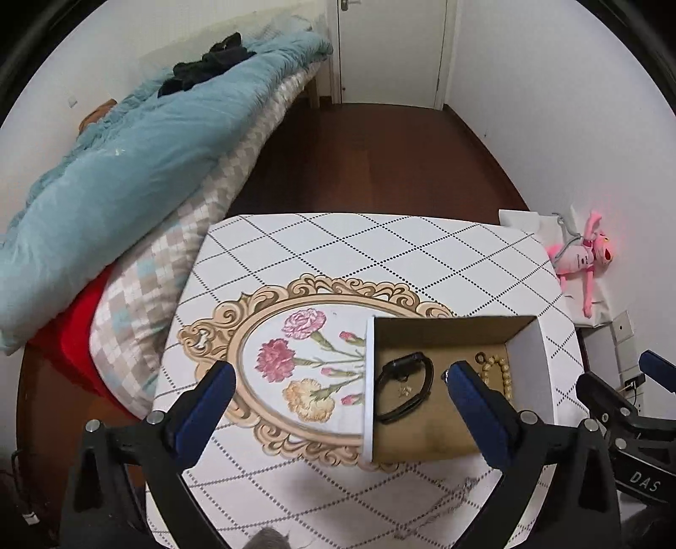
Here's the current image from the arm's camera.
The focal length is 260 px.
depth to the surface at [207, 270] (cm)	33.5
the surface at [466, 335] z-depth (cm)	24.4
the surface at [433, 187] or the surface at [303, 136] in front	surface at [433, 187]
